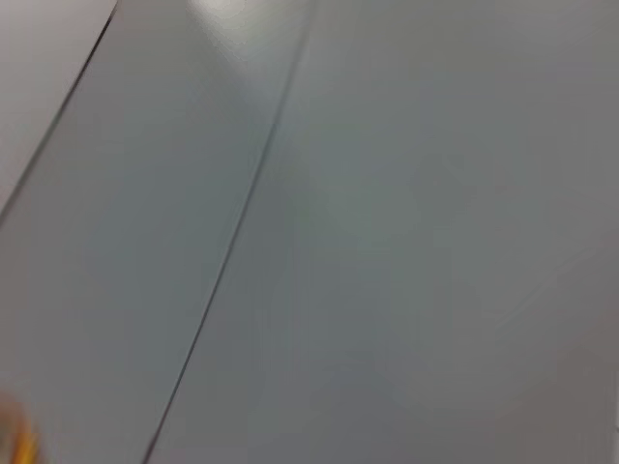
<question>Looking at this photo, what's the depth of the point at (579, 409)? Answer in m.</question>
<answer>0.497</answer>
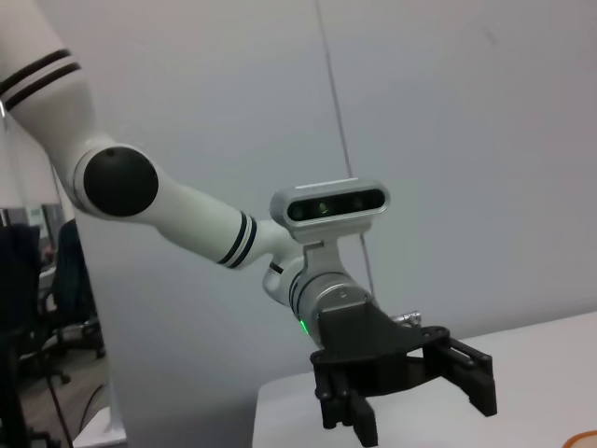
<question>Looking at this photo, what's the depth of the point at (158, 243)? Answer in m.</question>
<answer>0.835</answer>
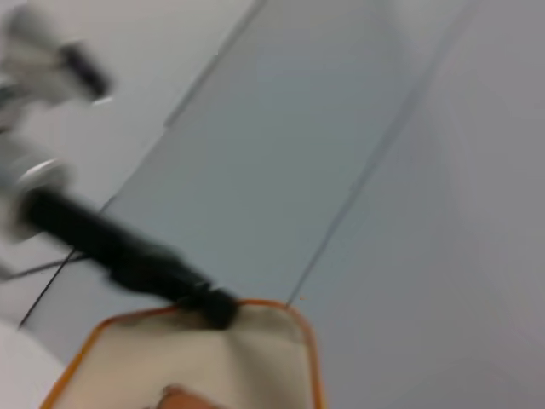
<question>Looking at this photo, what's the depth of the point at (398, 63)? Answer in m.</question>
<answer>0.849</answer>
